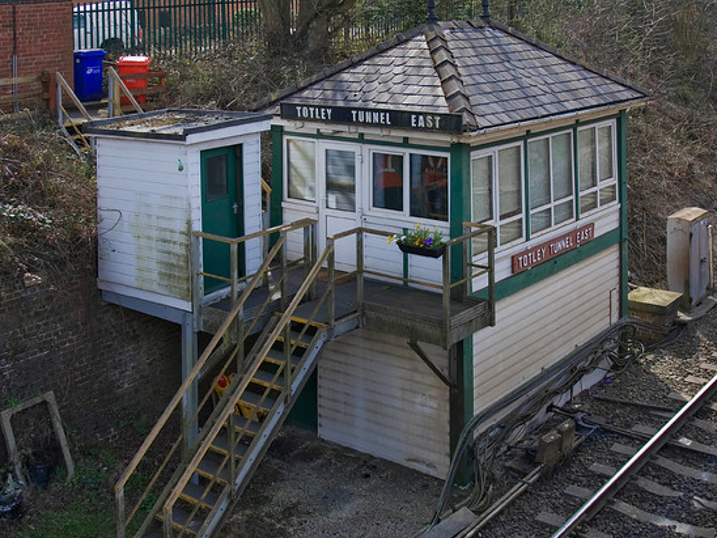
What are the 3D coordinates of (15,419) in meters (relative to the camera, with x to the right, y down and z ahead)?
(-3.65, 1.60, 11.02)

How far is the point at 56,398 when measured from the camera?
11.4 m

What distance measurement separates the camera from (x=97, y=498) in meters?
11.0

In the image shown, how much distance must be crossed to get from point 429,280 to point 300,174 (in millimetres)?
2255

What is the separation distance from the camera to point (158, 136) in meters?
10.9

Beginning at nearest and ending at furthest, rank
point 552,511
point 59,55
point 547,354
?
point 552,511, point 547,354, point 59,55

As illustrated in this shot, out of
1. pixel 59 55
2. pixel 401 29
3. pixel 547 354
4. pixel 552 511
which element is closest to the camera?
pixel 552 511

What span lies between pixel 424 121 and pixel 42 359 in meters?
4.85

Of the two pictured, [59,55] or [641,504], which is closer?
[641,504]

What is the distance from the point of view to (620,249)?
14747mm

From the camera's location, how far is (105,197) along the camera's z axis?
11824 millimetres

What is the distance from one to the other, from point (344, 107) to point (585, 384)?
5.09m

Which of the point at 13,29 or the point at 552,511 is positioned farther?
the point at 13,29

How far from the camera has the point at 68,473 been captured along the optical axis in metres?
11.2

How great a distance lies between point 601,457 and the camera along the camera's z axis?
450 inches

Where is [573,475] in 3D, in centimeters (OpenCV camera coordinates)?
(231, 222, 1101)

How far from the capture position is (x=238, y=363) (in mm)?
10257

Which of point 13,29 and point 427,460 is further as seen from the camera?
point 13,29

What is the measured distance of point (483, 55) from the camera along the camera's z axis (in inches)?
498

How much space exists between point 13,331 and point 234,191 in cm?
281

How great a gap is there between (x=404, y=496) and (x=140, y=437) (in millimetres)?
3252

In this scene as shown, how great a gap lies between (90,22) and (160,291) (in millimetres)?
9557

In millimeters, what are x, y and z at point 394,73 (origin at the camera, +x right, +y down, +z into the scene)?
(424, -2289, 12152)
